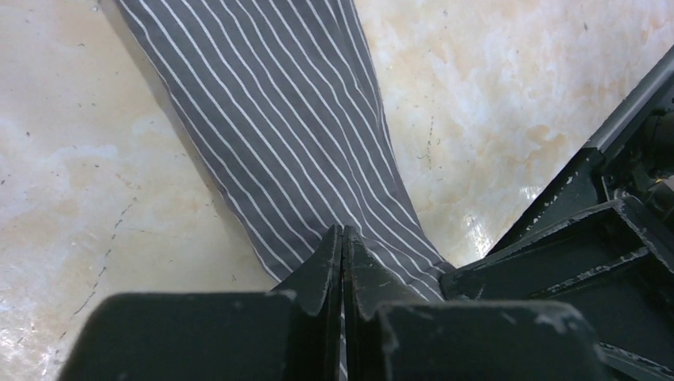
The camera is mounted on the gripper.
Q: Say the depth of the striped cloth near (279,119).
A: 16cm
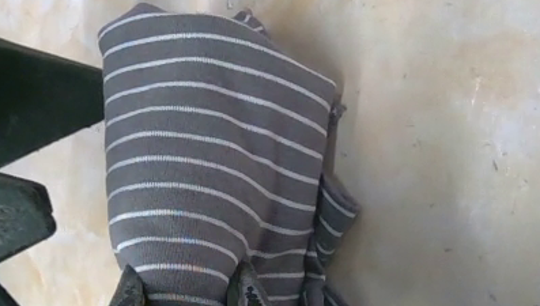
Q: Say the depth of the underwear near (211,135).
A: 13cm
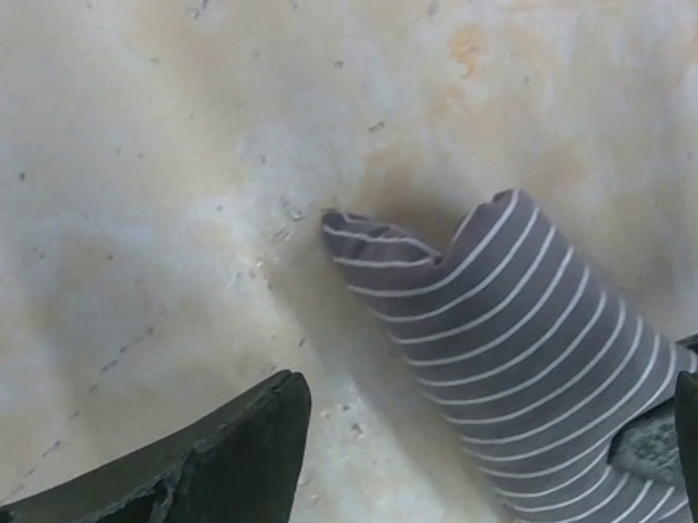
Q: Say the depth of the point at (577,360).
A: 16cm
